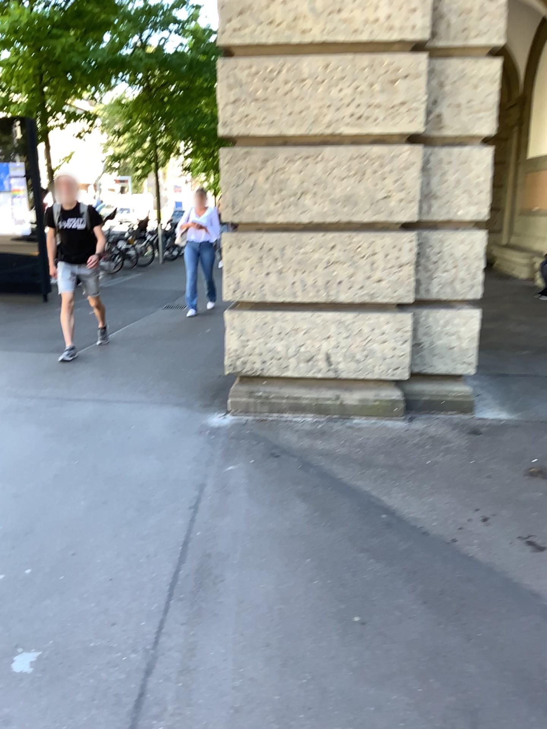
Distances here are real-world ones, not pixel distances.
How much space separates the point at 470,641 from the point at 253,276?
254 centimetres

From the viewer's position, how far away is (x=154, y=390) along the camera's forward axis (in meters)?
4.73

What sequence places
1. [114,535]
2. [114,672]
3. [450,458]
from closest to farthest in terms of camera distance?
[114,672], [114,535], [450,458]

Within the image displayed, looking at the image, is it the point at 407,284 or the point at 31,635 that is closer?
the point at 31,635

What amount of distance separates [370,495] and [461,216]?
195 cm

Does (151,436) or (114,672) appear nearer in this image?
(114,672)

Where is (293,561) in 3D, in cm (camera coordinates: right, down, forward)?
(8, 81, 247)

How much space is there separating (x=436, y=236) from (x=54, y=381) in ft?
10.3

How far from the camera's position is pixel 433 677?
186 cm

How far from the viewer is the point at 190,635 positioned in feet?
6.69

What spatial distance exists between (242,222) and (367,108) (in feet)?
3.34

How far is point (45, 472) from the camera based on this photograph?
127 inches

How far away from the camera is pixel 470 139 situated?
3.76 m

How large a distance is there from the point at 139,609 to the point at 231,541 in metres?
0.55

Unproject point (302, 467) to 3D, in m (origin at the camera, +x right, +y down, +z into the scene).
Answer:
(0.15, 0.59, 3.39)

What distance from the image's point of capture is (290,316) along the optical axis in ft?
13.0

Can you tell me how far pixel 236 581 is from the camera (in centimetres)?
233

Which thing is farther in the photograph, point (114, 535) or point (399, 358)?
point (399, 358)

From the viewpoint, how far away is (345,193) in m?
3.76

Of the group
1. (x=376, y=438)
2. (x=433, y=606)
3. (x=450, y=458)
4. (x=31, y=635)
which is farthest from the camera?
(x=376, y=438)

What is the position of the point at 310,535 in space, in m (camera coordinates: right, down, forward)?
(0.16, 0.76, 2.66)

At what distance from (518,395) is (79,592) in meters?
3.48

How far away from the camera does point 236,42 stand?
3.58 m
